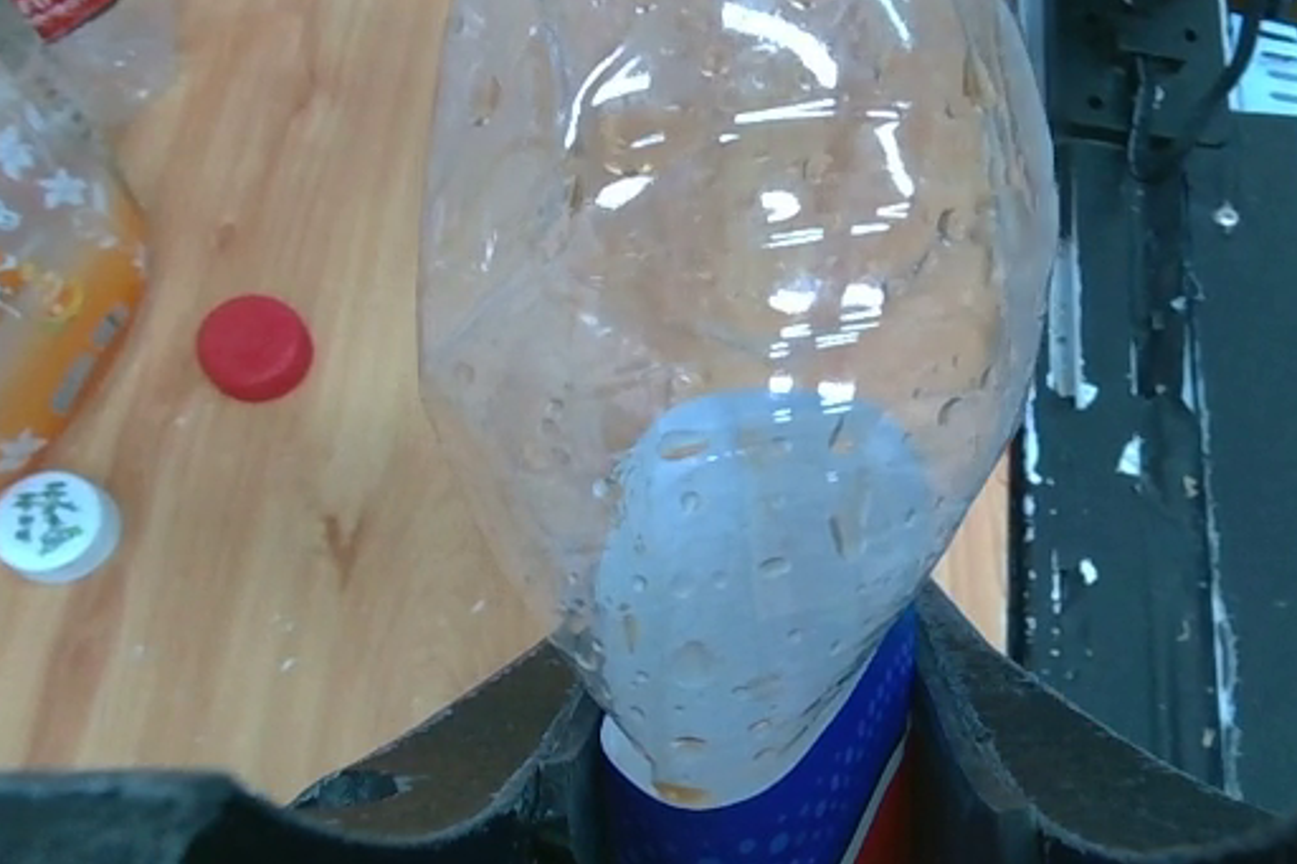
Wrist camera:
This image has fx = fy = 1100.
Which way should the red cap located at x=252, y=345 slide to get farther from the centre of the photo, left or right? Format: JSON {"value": "left"}
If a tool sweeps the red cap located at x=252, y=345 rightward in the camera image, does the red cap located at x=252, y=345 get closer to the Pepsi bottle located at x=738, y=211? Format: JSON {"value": "yes"}
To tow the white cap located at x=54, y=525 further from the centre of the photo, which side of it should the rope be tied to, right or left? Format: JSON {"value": "left"}
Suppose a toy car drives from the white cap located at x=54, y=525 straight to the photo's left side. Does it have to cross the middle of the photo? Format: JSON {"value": "no"}
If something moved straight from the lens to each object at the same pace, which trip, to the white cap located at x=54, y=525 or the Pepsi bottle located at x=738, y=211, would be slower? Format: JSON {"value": "the white cap"}
